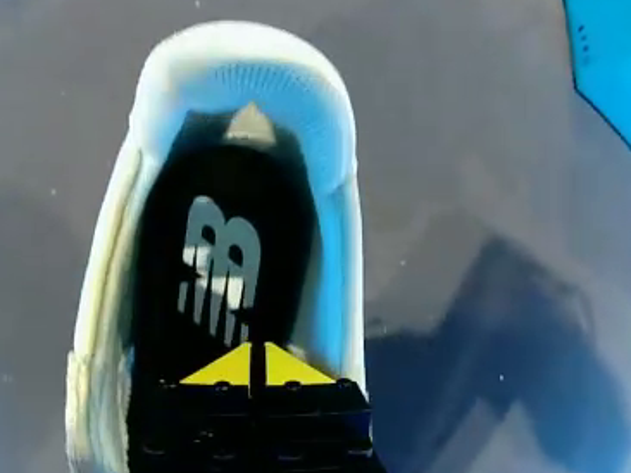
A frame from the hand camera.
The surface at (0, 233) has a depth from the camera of 13.8 cm.
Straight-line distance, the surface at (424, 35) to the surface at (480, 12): 6.9 cm.
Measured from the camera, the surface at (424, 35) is 20.2 cm away.
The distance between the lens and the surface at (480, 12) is 21.7 cm.
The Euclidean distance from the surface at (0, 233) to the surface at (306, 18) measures 21.0 cm.
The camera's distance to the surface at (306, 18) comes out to 18.2 cm.
